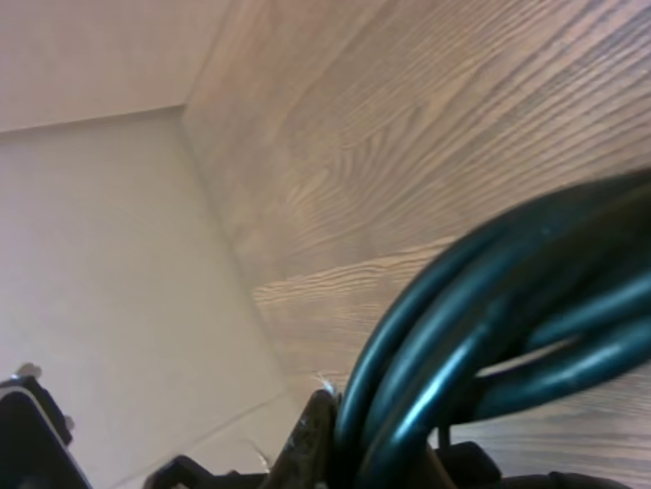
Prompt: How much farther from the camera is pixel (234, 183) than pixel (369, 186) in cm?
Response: 34.8

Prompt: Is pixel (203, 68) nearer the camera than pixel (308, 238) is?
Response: No

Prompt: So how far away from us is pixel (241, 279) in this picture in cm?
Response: 99.9

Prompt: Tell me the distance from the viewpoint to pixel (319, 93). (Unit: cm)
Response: 52.8

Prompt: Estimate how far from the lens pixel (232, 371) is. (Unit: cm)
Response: 95.8

